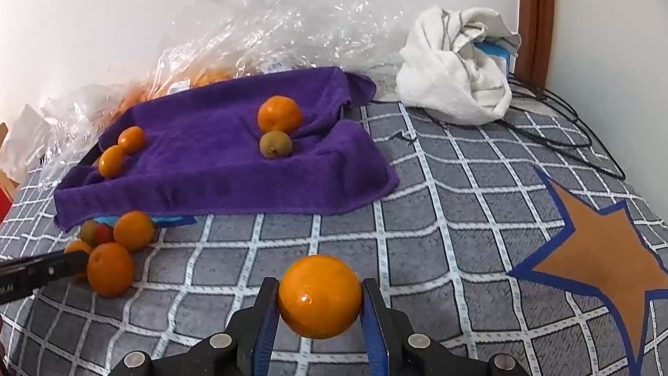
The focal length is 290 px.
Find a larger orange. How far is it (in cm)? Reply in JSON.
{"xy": [320, 292], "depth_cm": 10.3}
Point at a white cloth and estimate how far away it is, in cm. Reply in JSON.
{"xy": [445, 74], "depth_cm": 23.4}
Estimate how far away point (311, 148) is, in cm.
25.4
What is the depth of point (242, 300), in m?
0.161
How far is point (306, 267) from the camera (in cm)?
11.1
